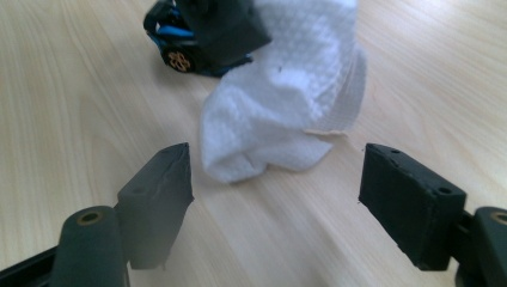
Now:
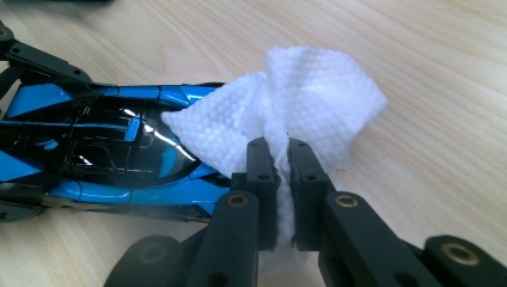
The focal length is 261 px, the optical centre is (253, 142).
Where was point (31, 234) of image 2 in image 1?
[169, 84]
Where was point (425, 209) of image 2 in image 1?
[441, 111]
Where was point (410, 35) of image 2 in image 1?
[440, 25]
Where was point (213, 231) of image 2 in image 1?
on the gripper
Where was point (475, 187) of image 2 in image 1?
[477, 105]
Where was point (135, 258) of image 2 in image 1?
on the gripper
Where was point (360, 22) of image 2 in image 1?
[405, 13]
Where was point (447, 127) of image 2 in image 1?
[461, 74]
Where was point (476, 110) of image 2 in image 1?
[482, 68]
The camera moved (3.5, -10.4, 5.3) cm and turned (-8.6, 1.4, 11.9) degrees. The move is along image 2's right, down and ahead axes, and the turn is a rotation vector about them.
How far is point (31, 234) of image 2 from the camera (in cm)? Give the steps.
In image 1: (169, 84)
Lens distortion: small
Without the rotation = (169, 84) rotated by (8.6, -1.4, -11.9) degrees = (143, 61)
Shift in y = 61 - 234 = -173 px
Pixels from centre = 61 - 142 = -81 px
Depth = (focal length * move down - pixels from centre * move ahead) / shift = (261 * (-10.4) - (-81) * 5.3) / (-173) = (-2714.4 - (-429.3)) / (-173) = -2285.1 / (-173) = 13.2 cm
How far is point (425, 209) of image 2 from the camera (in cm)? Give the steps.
In image 1: (441, 111)
Lens distortion: small
Without the rotation = (441, 111) rotated by (8.6, -1.4, -11.9) degrees = (424, 32)
Shift in y = 32 - 209 = -177 px
Pixels from centre = 32 - 142 = -110 px
Depth = (focal length * move down - pixels from centre * move ahead) / shift = (261 * (-10.4) - (-110) * 5.3) / (-177) = (-2714.4 - (-583)) / (-177) = -2131.4 / (-177) = 12.0 cm
